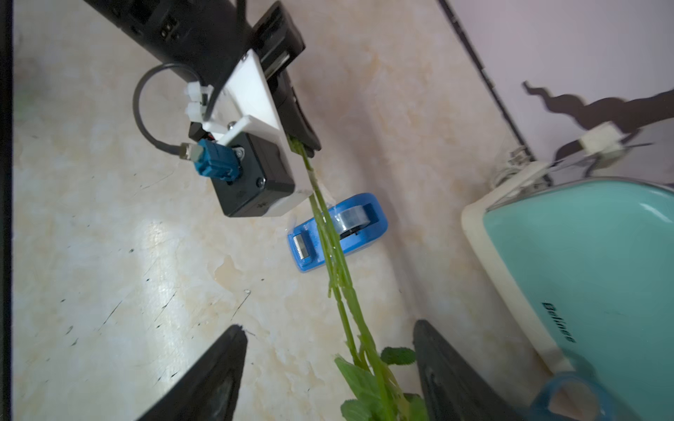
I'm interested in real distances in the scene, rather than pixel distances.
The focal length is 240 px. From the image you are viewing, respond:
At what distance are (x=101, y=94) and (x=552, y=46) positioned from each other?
0.665 m

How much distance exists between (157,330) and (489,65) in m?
0.646

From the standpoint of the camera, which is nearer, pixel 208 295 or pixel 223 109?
pixel 223 109

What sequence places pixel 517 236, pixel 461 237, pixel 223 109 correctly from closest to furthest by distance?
pixel 223 109
pixel 517 236
pixel 461 237

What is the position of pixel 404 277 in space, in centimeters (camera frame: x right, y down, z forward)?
(10.1, 9.2, 31.2)

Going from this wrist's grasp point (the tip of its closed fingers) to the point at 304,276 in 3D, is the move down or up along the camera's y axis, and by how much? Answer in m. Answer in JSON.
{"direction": "down", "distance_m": 0.036}

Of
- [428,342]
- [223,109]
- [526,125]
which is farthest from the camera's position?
[526,125]

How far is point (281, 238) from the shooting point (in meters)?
0.306

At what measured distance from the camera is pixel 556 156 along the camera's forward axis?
1.269 ft

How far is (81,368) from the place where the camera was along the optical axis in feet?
0.802

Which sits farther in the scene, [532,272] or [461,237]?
[461,237]

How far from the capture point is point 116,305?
0.264 meters

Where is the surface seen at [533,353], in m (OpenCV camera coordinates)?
(0.265, 0.183, 0.305)

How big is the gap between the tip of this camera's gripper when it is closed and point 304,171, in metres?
0.080

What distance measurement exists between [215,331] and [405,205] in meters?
0.284

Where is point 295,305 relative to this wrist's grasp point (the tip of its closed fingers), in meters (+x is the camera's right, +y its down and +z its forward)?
(-0.041, 0.066, 0.191)

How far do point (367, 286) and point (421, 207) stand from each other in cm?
13.4

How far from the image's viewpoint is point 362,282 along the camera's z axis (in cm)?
30.3

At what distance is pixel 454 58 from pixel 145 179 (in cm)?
53.5

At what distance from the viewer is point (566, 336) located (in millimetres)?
256

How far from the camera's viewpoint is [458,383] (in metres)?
0.065

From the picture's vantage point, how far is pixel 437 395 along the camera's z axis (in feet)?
0.264

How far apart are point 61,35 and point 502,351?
743 millimetres

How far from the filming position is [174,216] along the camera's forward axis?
298mm

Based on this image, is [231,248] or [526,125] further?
[526,125]

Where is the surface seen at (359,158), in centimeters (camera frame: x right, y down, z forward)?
(4.6, -6.2, 35.3)

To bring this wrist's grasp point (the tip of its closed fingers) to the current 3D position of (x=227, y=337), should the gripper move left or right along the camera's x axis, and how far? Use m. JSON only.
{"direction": "left", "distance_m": 0.037}
